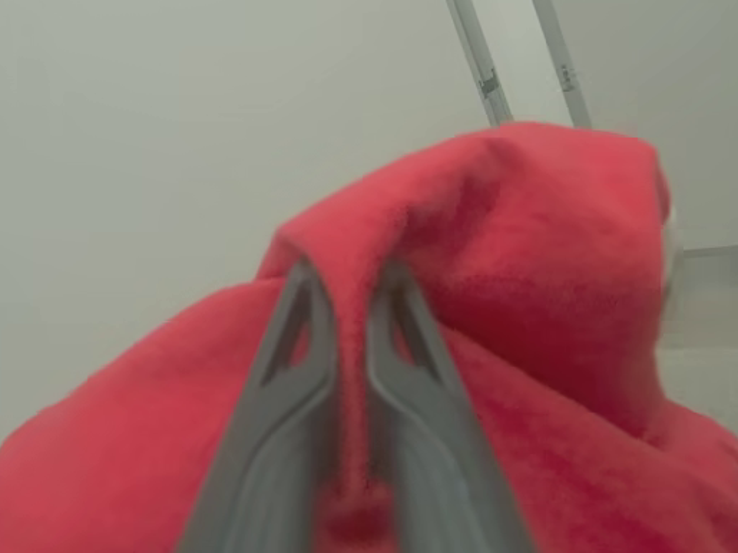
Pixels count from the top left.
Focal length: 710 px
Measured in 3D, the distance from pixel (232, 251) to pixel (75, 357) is 19.1 centimeters.
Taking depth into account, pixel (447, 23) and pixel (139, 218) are 52.3 centimeters apart.
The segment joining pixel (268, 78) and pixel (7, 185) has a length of 31.3 centimeters.
